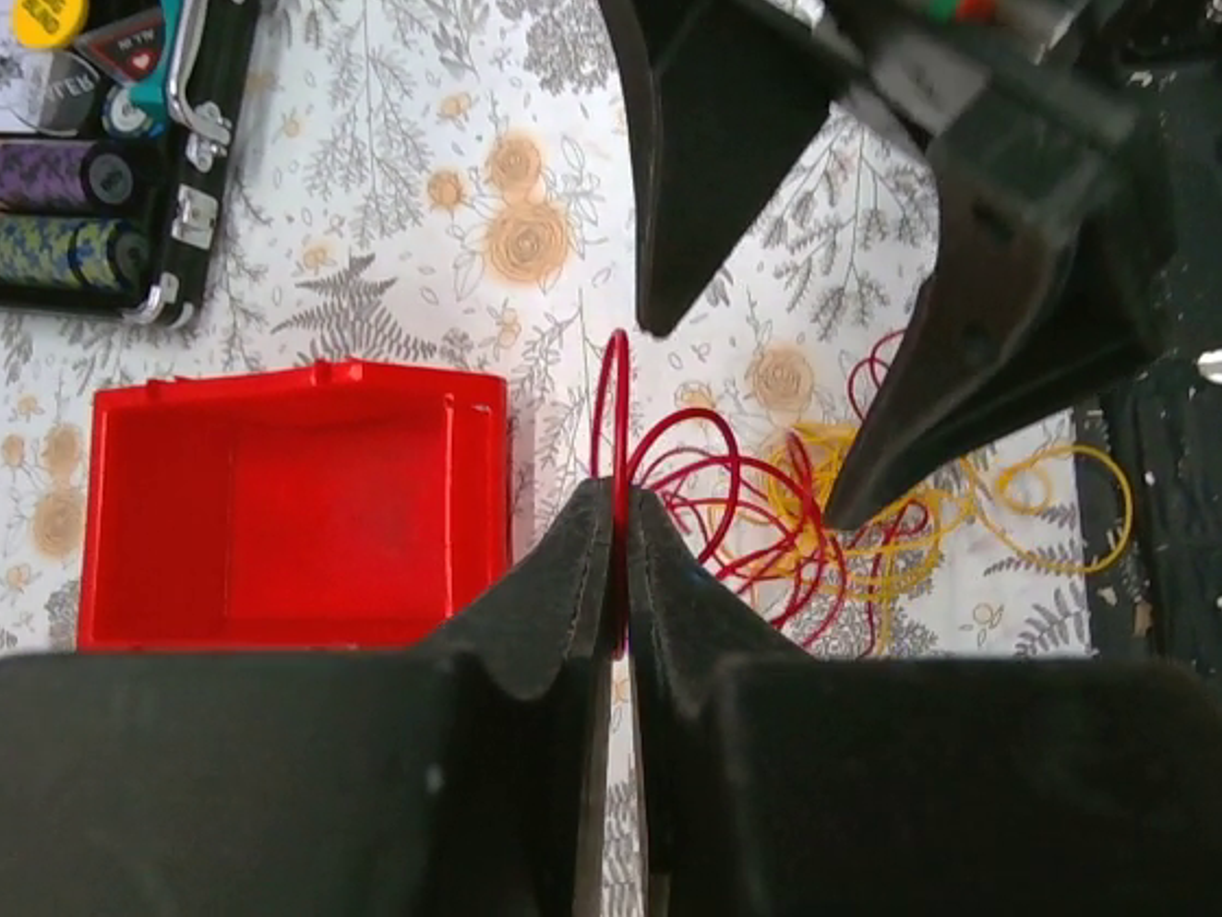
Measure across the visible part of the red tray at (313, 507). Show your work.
Real size ≈ 18.4 cm
Edge pixels: (88, 508), (507, 501)
Size in the image = √((507 − 88)² + (508 − 501)²) = 419 px
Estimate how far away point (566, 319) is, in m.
0.406
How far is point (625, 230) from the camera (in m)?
0.404
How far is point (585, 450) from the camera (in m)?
0.395
